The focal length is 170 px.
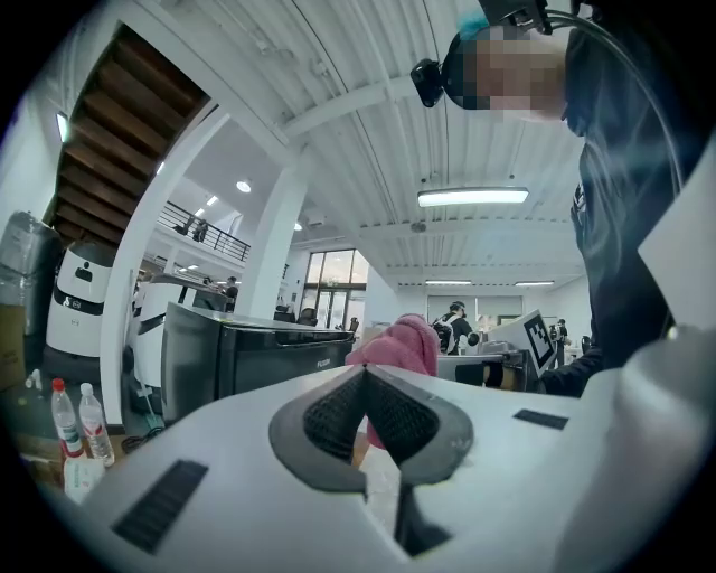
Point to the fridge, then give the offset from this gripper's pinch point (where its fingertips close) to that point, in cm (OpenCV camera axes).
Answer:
(241, 359), offset (-16.9, 5.3, 7.8)

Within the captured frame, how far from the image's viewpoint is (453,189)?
145.5cm

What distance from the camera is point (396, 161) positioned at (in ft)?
5.179

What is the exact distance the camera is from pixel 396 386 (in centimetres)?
8.0

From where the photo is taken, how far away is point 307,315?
2.444 metres

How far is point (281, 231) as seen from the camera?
128.0 cm

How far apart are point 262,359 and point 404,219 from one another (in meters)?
2.715

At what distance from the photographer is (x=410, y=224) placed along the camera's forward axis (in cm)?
256.5

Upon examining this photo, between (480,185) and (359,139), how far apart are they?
147.3cm

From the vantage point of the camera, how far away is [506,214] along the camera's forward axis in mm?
1930

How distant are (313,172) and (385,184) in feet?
2.851

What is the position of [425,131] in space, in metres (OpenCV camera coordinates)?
(0.591, -1.368, 1.186)

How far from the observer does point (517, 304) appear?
437.8cm

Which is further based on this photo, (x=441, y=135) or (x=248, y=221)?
(x=248, y=221)

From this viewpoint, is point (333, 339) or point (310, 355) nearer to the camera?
point (310, 355)

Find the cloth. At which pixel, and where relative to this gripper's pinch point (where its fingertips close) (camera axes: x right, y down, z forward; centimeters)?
(401,345), offset (2.7, 0.4, 3.2)

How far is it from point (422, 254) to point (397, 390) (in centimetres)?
376.5

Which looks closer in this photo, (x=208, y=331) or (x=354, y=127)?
(x=208, y=331)

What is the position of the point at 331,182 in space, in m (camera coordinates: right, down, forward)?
(-0.367, -1.234, 1.937)
